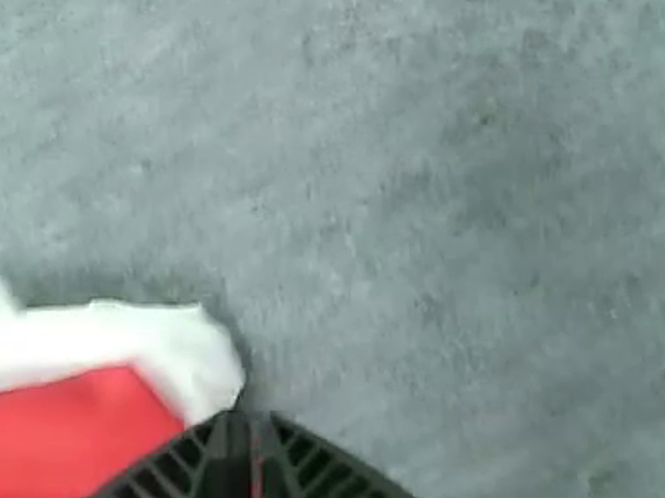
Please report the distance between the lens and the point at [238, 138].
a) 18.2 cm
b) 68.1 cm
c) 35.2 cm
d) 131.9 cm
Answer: c
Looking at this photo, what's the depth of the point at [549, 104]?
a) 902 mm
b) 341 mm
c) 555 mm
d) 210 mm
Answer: b
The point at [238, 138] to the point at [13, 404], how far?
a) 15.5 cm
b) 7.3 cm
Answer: a
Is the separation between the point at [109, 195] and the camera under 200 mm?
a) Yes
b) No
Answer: b
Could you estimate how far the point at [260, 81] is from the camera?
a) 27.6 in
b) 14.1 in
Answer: b
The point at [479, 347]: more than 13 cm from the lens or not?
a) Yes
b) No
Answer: a
